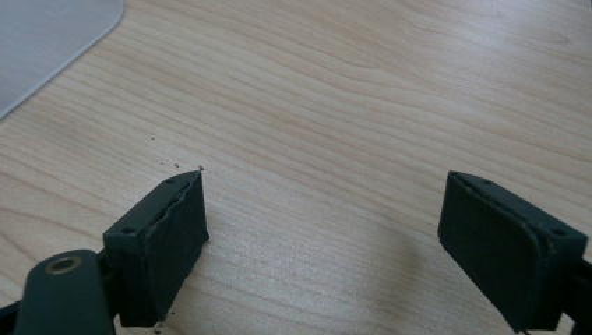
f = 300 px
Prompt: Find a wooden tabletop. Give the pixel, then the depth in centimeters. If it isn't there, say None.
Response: (349, 105), 14cm

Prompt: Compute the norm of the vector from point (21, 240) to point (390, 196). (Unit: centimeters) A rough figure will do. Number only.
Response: 12

